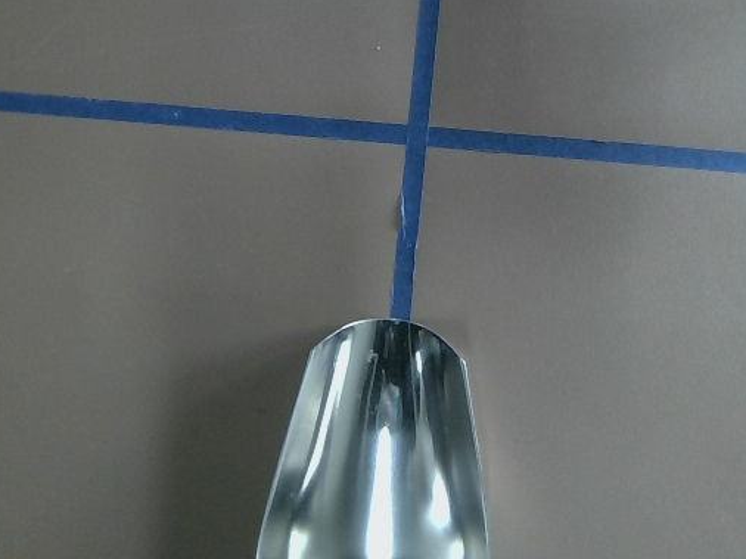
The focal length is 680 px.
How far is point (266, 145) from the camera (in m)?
0.334
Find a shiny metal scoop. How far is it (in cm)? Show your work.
Position in the image: (378, 478)
Endpoints: (286, 439), (475, 439)
Apparent size = 475 - 286 = 189 px
Actual size: about 8.5 cm
Depth = focal length * actual size / apparent size = 680 * 8.5 / 189 = 30.6 cm
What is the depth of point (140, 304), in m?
0.330
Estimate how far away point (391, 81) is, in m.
0.334
